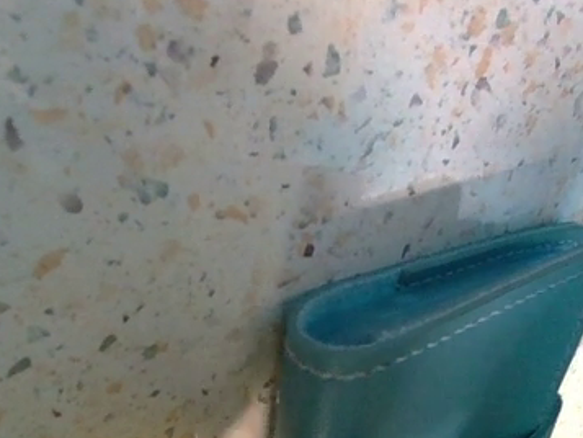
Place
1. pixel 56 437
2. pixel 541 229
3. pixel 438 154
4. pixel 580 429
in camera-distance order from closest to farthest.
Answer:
pixel 56 437, pixel 438 154, pixel 541 229, pixel 580 429

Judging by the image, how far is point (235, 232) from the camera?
0.08 m

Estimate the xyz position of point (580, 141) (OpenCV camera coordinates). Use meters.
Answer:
(0.057, -0.015, 0.127)

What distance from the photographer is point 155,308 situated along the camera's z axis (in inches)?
2.99

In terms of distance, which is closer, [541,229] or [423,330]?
[423,330]

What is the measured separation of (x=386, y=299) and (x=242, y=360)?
0.02 m

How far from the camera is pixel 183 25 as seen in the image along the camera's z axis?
6.4 cm

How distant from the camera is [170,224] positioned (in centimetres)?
7.2

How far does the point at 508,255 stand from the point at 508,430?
0.114 feet

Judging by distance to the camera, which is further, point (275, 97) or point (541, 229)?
point (541, 229)

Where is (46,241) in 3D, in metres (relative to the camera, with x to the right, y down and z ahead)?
(-0.024, 0.002, 0.064)

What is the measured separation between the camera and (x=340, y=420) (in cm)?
8.3

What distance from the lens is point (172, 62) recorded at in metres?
0.07

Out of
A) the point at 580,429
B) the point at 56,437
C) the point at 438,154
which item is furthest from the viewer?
the point at 580,429

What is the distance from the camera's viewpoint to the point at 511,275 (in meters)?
0.11

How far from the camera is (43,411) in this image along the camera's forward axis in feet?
0.23

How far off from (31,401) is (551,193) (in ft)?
0.34

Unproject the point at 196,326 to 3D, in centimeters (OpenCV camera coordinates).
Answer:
(-1.2, 1.4, 8.1)

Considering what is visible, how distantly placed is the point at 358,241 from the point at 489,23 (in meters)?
0.04

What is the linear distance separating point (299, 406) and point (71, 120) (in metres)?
0.05

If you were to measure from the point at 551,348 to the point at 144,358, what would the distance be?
79 mm

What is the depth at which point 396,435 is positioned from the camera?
0.306ft

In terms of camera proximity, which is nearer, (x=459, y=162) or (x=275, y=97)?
(x=275, y=97)
